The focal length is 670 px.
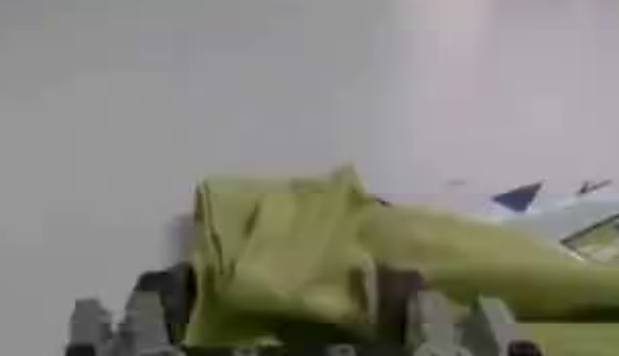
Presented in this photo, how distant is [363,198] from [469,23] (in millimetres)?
305

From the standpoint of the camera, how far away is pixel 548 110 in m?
0.390

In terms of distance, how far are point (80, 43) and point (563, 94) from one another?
0.303 meters

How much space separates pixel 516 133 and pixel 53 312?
0.248 metres

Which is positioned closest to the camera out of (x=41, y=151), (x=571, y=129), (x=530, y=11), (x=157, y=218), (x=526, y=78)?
(x=157, y=218)

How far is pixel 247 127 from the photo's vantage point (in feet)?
1.136

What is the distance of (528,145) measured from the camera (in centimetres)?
35.1

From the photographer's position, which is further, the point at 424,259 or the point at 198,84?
the point at 198,84

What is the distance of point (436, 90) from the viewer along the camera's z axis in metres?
0.402

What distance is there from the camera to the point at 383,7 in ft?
1.782

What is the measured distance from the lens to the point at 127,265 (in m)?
0.243

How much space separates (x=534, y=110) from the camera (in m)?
0.389

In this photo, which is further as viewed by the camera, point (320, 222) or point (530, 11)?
point (530, 11)

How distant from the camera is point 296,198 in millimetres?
250

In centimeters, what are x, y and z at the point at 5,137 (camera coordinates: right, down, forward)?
(-14.9, -2.0, 31.4)

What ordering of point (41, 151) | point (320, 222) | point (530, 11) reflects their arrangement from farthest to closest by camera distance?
point (530, 11) → point (41, 151) → point (320, 222)

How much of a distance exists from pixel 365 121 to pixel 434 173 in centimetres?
5.7

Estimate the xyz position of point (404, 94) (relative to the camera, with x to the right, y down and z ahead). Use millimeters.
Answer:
(54, -49, 392)

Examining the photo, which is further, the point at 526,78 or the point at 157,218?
the point at 526,78

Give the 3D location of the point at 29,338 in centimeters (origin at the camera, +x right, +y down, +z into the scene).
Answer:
(-8.9, 5.1, 20.9)

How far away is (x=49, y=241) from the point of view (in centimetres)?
25.1

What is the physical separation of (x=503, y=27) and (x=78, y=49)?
311 millimetres

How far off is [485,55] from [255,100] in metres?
0.174
